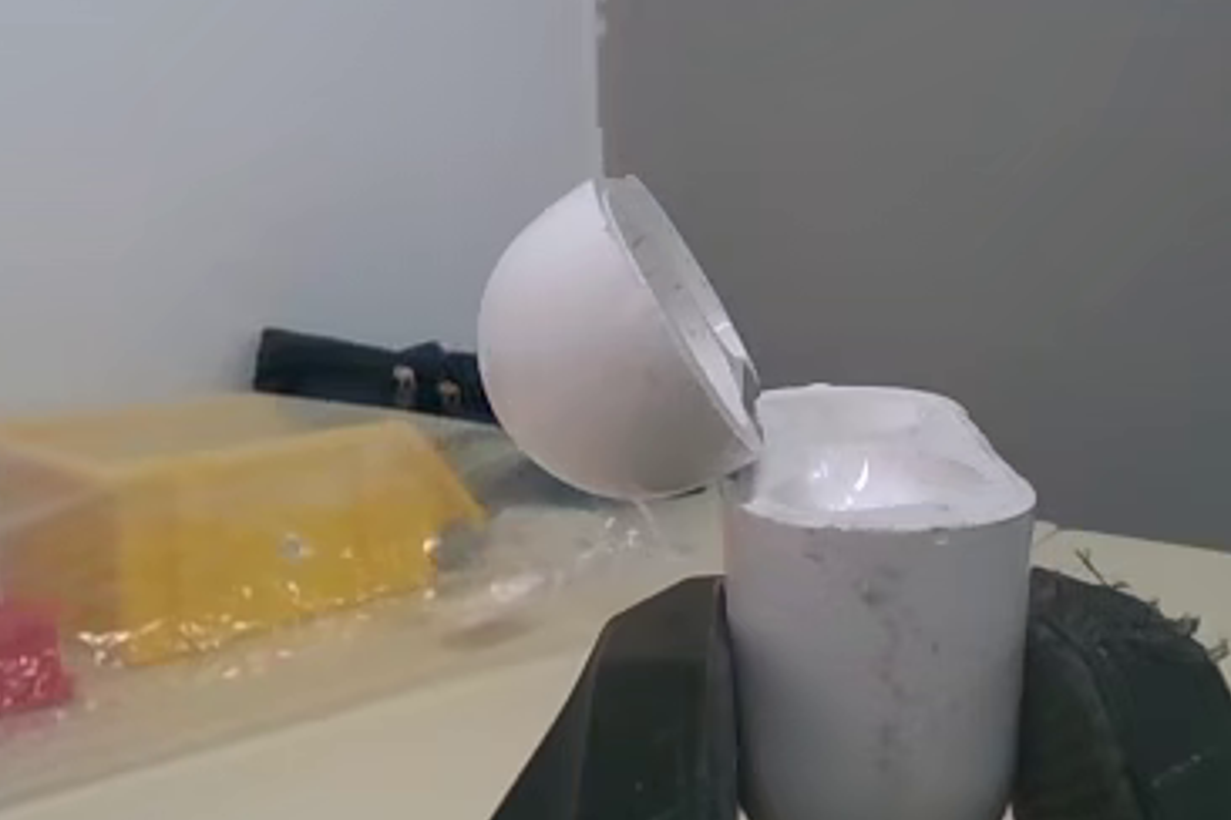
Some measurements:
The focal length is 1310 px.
- gripper aperture needed for the lid? [inches]
= 0.7
